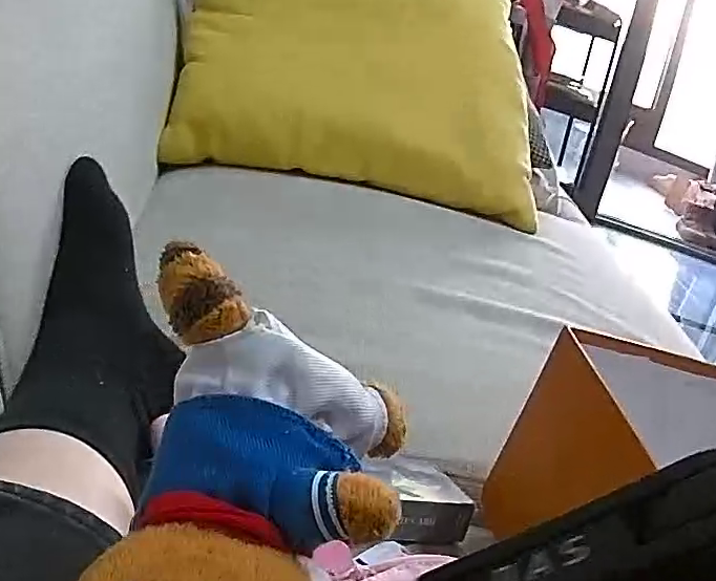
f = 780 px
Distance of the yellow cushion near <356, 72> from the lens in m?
Roughly 0.905 m.
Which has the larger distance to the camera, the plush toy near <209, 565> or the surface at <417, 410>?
The surface at <417, 410> is farther.
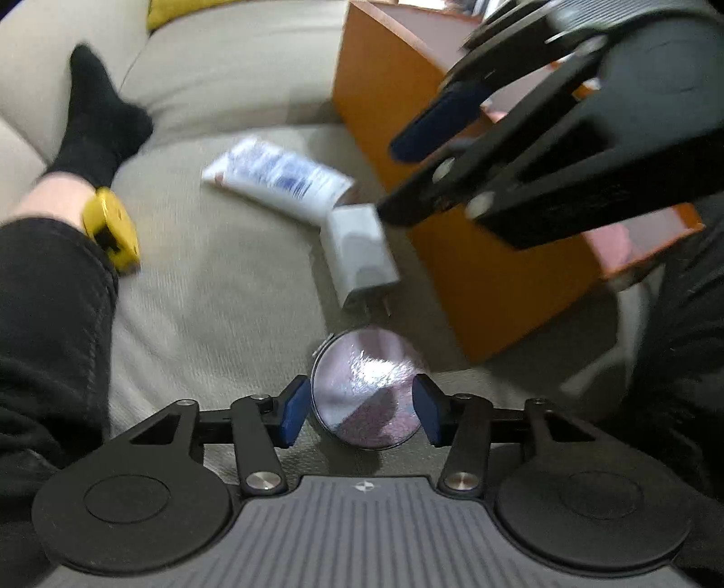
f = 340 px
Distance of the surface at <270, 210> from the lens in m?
Roughly 0.223 m.
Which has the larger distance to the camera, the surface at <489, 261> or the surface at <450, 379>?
The surface at <450, 379> is farther.
